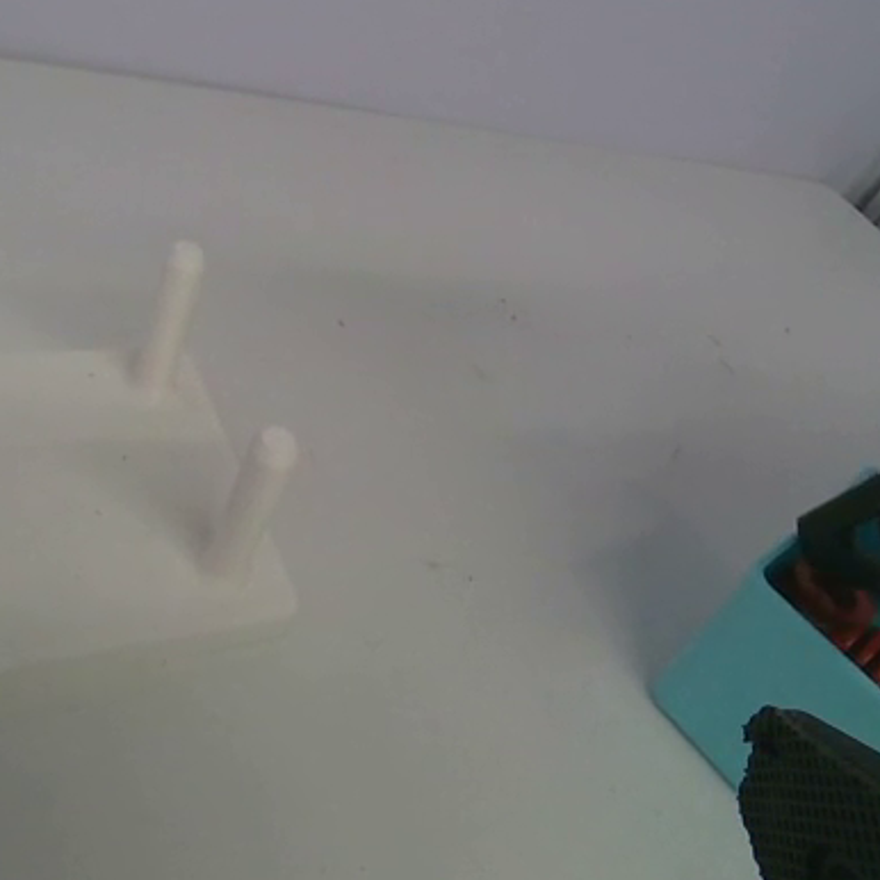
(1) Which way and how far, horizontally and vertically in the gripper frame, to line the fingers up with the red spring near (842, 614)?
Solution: right 160 mm and down 87 mm
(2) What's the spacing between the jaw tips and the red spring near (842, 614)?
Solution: ~235 mm
